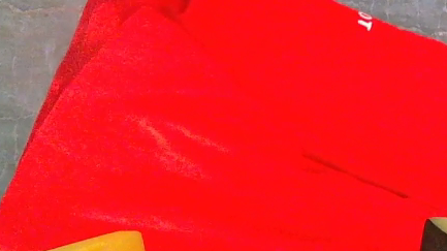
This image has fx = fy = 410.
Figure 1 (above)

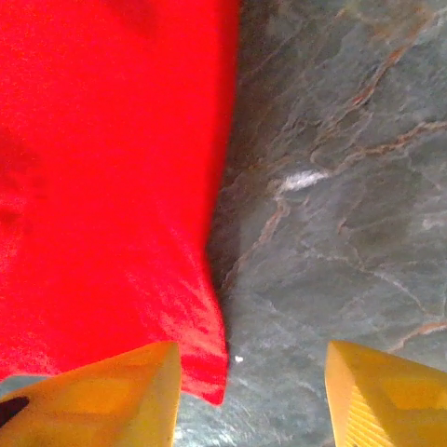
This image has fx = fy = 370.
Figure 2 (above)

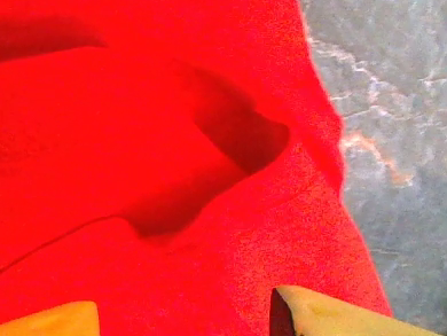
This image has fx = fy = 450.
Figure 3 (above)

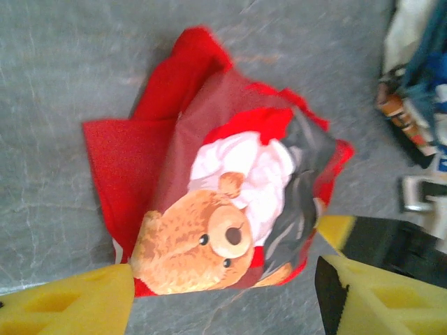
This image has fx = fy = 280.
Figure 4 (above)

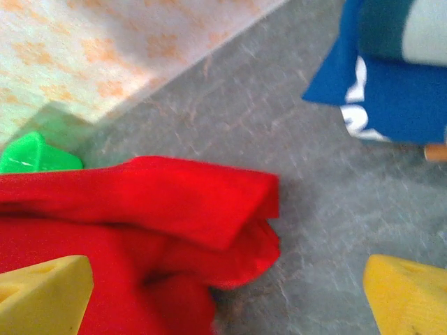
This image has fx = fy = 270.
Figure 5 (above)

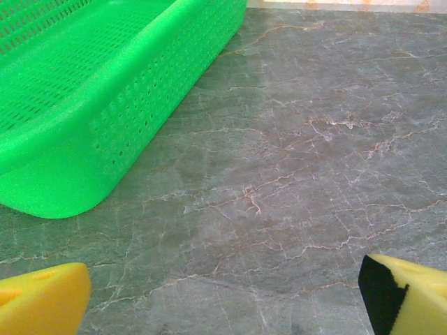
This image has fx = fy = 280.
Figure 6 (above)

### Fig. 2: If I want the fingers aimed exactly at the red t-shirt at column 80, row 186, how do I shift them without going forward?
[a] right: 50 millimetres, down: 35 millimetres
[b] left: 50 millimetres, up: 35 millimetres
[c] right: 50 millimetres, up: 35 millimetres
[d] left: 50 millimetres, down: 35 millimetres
b

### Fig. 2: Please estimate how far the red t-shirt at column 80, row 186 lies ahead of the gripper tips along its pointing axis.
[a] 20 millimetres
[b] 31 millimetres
b

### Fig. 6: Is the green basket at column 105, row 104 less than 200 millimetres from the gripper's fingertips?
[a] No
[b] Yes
b

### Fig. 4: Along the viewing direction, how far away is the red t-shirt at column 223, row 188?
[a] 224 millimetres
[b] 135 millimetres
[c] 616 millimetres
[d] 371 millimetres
a

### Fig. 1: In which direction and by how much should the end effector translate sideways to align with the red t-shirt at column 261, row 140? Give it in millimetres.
left: 11 millimetres

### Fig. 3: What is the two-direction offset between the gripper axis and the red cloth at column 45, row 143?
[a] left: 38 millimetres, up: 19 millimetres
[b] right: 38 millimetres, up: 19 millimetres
a

